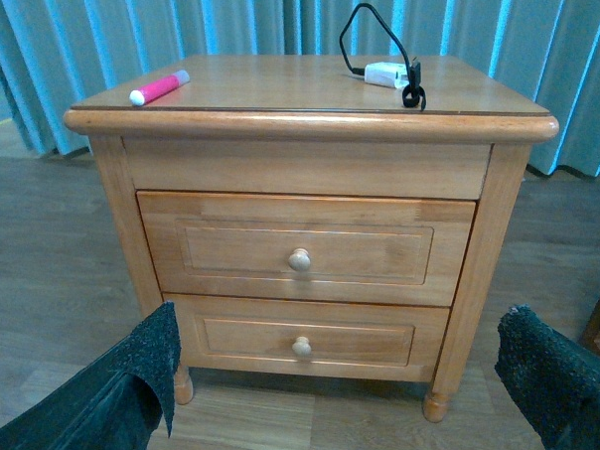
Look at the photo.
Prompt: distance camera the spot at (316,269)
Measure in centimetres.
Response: It's roughly 47.4 centimetres from the lens.

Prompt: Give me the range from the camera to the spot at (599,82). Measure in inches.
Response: Its depth is about 48.0 inches.

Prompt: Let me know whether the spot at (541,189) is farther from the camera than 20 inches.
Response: Yes

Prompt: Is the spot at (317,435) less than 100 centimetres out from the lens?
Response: Yes

